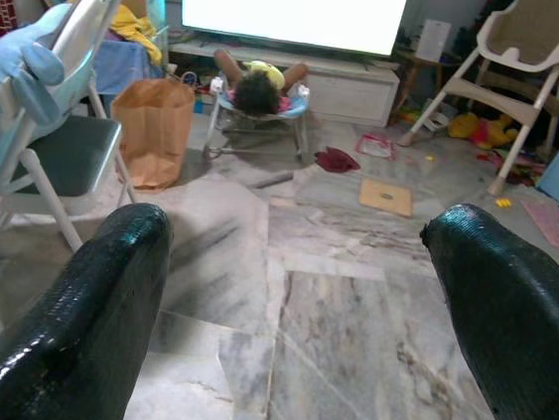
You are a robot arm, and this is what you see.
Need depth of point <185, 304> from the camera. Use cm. 107.2 cm
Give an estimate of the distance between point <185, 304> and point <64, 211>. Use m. 0.436 m
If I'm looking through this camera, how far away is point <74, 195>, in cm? 76.5 cm
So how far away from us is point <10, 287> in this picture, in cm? 102.1 cm
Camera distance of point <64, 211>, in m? 0.745 m
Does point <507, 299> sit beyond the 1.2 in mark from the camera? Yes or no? Yes
